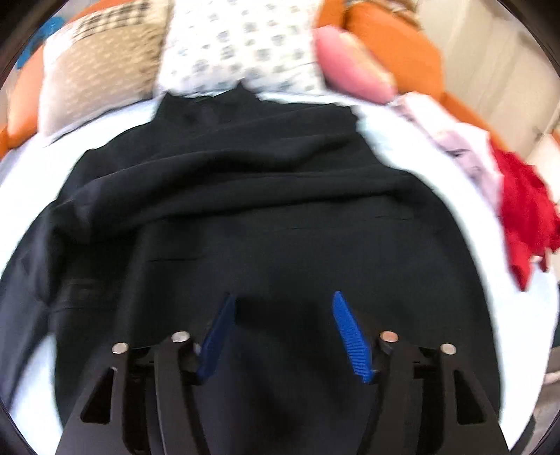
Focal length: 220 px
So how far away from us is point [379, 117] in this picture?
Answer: Approximately 16.9 inches
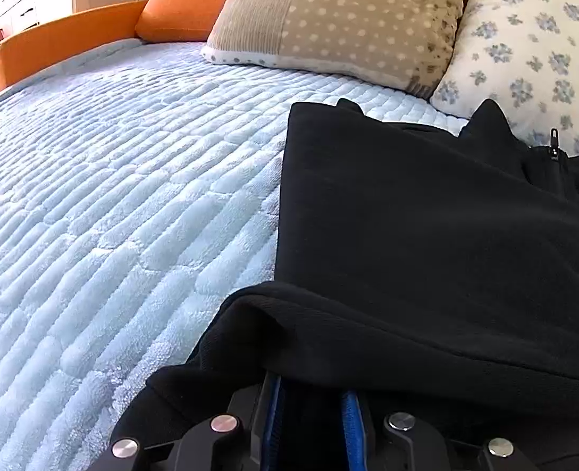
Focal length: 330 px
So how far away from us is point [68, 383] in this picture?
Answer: Approximately 4.0 inches
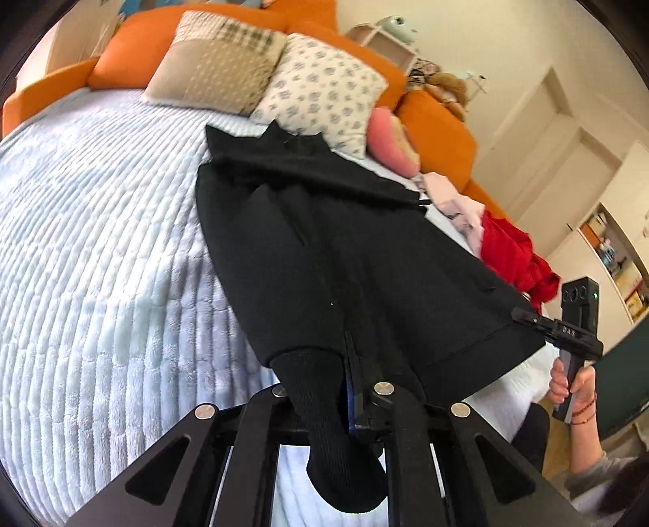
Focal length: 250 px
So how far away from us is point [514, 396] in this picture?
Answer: Approximately 13.6 inches
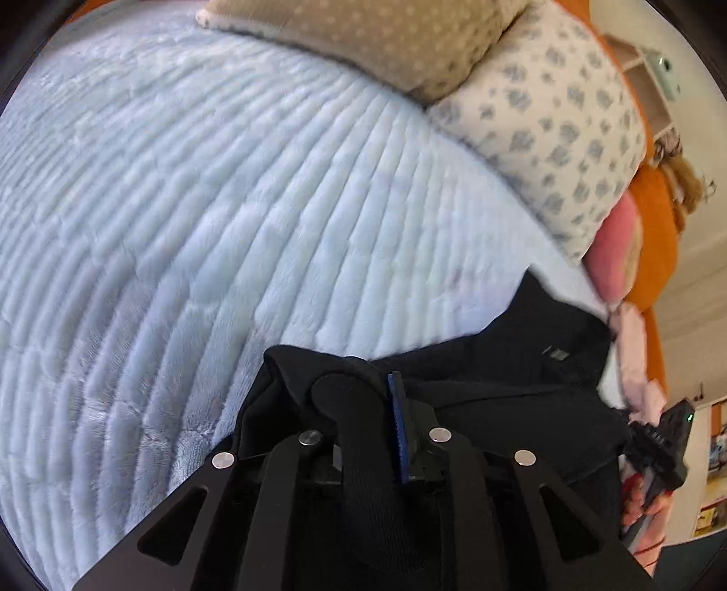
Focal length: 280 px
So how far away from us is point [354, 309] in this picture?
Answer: Approximately 6.3 inches
